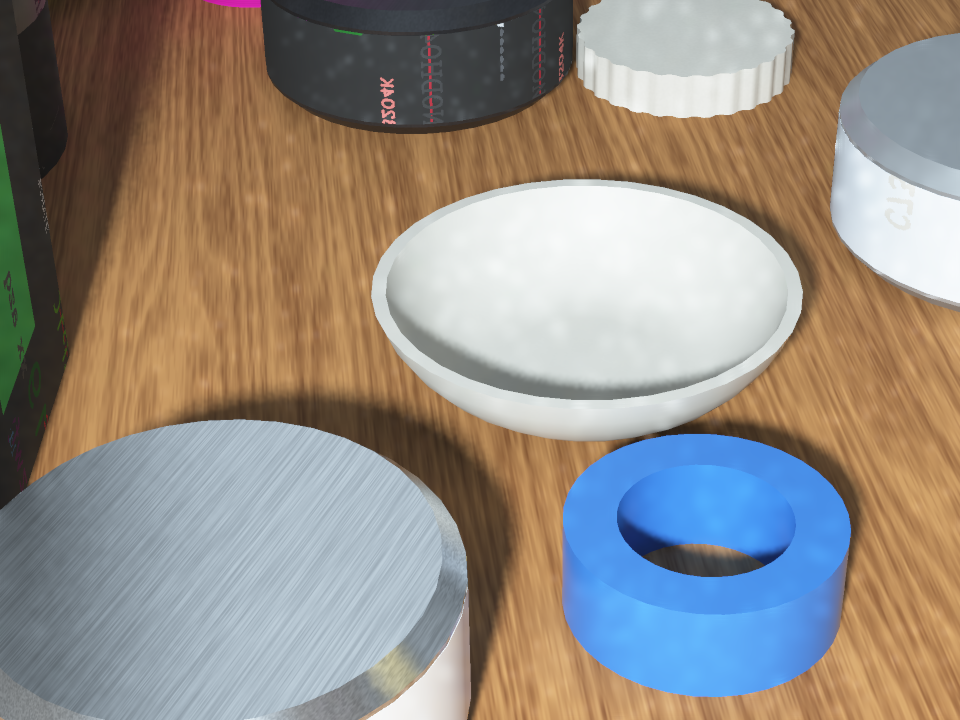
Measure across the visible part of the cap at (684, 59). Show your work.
Actual size ≈ 5.8 cm
Edge pixels: (576, 59), (792, 59)
Apparent size = 792 - 576 = 216 px
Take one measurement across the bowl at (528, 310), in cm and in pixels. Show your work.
Actual size ≈ 8.7 cm
Edge pixels: (374, 310), (800, 310)
Apparent size = 800 - 374 = 426 px
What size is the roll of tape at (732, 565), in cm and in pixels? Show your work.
Actual size ≈ 5.0 cm
Edge pixels: (562, 562), (846, 568)
Apparent size = sqrt((846 - 562)^2 + (568 - 562)^2) = 284 px
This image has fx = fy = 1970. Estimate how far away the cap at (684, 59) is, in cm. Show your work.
Distance from the camera = focal length * actual size / apparent size = 1970 * 5.8 / 216 = 52.9 cm
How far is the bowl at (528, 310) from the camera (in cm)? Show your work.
Distance from the camera = focal length * actual size / apparent size = 1970 * 8.7 / 426 = 40.2 cm
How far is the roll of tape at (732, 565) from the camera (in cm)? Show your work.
Distance from the camera = focal length * actual size / apparent size = 1970 * 5.0 / 284 = 34.7 cm
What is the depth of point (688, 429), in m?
0.408
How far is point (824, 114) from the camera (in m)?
0.523
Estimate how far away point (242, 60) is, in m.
0.556
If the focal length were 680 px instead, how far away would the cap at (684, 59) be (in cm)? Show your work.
Distance from the camera = focal length * actual size / apparent size = 680 * 5.8 / 216 = 18.3 cm
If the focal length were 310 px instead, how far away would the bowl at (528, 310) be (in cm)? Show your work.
Distance from the camera = focal length * actual size / apparent size = 310 * 8.7 / 426 = 6.3 cm
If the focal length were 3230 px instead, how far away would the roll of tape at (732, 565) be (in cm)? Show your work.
Distance from the camera = focal length * actual size / apparent size = 3230 * 5.0 / 284 = 56.9 cm
